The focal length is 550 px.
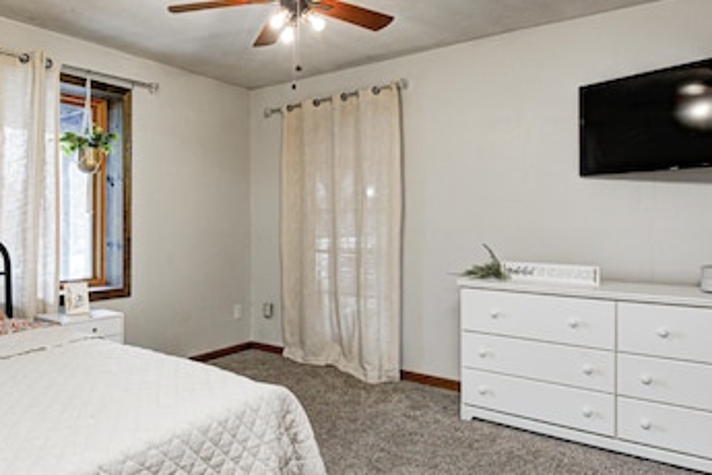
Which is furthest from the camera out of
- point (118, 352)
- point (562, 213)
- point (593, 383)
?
point (562, 213)

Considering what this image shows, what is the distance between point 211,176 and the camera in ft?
15.0

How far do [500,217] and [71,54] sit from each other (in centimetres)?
309

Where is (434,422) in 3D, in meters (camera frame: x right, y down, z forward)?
(0.42, 1.08, 3.46)

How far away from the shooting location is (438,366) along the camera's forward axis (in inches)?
165

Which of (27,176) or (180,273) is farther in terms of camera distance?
(180,273)

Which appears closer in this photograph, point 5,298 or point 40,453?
point 40,453

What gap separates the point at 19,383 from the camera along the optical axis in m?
1.64

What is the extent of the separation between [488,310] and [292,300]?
70.5 inches

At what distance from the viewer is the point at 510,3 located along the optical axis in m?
3.36

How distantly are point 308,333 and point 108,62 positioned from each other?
2.63 meters

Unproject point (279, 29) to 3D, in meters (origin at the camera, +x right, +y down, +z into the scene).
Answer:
(-0.37, -0.97, 2.54)

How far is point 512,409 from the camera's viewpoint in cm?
343

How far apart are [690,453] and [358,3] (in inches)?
109

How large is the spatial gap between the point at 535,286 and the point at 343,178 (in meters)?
1.69

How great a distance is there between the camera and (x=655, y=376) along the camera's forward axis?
10.1 feet

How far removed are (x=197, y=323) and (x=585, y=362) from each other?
109 inches

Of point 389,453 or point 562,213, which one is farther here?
point 562,213

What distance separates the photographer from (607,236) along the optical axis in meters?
3.71

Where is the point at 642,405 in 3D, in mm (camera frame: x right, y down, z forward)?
(1351, 821, 3108)

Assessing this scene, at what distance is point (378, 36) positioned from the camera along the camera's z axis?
375 centimetres

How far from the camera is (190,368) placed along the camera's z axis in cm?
193

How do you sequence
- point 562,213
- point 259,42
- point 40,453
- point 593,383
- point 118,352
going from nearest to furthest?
point 40,453
point 118,352
point 259,42
point 593,383
point 562,213
